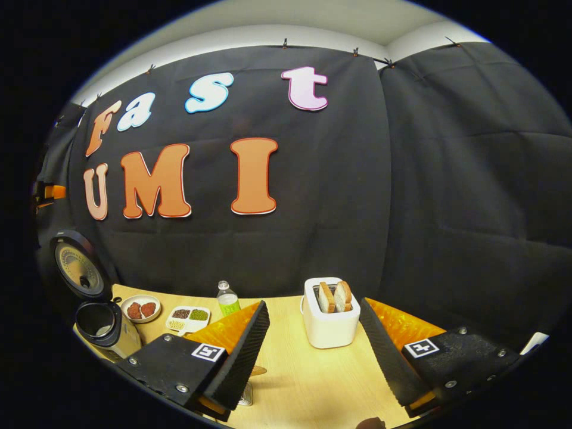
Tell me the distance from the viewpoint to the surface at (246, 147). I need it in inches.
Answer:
25.5 inches.
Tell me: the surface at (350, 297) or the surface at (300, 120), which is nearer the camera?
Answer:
The surface at (350, 297).
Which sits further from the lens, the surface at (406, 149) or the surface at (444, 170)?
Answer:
The surface at (406, 149).
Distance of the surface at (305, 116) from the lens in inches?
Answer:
25.6 inches.
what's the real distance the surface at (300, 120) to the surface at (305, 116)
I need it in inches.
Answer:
1.2 inches.
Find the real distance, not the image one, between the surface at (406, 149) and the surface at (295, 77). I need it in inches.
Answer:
23.1 inches.
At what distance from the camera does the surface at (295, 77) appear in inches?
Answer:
24.2 inches.
